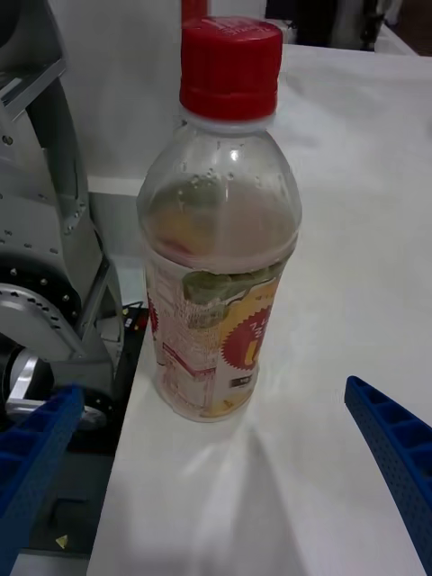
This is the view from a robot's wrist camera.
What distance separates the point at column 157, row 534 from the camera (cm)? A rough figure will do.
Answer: 18 centimeters
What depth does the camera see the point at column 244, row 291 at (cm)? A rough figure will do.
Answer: 14 centimeters
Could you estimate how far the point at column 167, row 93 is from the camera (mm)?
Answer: 1096 millimeters
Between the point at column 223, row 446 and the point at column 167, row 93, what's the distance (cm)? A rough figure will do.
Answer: 114 centimeters
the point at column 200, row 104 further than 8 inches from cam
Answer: No
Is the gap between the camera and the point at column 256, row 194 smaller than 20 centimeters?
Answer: Yes
